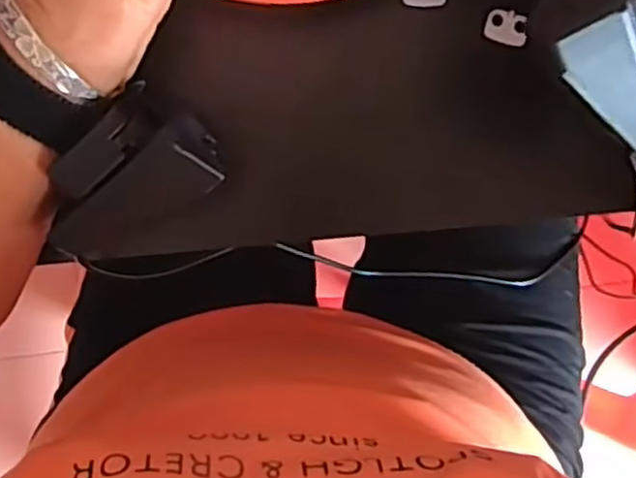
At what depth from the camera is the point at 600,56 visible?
24.2 cm

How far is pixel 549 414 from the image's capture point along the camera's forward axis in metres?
0.511

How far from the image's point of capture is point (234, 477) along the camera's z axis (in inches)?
11.04

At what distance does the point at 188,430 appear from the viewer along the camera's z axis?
0.306 m

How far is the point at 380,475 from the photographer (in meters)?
0.287

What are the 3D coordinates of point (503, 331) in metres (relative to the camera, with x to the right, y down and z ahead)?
(0.131, 0.067, 0.522)

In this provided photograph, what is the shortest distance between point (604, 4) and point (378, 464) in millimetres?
184

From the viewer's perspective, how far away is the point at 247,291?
0.608 metres

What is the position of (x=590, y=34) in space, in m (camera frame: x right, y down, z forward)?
(0.084, -0.062, 0.237)

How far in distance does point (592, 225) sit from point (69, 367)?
601 millimetres

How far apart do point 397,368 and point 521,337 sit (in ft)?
0.457

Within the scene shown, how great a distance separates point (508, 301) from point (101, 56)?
14.36 inches

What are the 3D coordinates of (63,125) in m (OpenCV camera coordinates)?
(-0.089, -0.039, 0.255)

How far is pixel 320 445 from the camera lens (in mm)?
306

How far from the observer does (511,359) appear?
0.513m

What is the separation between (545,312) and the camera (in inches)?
20.86
